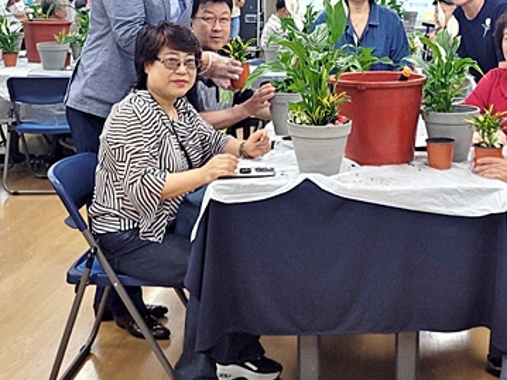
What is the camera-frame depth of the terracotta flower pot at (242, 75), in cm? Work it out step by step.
Edge pixels: (249, 63), (232, 89)
Actual size across the line of sight ≈ 11.8 cm
Size in the image = √((249 − 232)² + (89 − 63)²) = 31 px
Focal length ≈ 830 px
Depth = focal length × actual size / size in the image = 830 × 11.8 / 31 = 315.9 cm
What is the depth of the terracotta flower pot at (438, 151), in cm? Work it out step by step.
Edge pixels: (440, 137), (440, 170)
Actual size across the line of sight ≈ 9.5 cm
Size in the image = 170 − 137 = 33 px
Depth = focal length × actual size / size in the image = 830 × 9.5 / 33 = 238.9 cm
